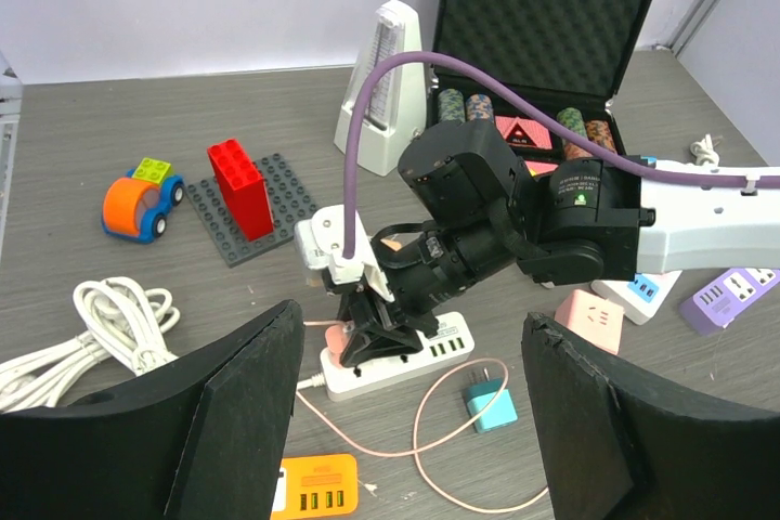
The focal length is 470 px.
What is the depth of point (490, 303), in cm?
56.5
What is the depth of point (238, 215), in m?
0.506
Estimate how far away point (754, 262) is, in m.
0.284
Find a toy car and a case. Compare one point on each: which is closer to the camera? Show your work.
Toy car: at (143, 197), depth ≈ 50.7 cm
Case: at (551, 46), depth ≈ 69.8 cm
Depths: 50.7 < 69.8
Answer: toy car
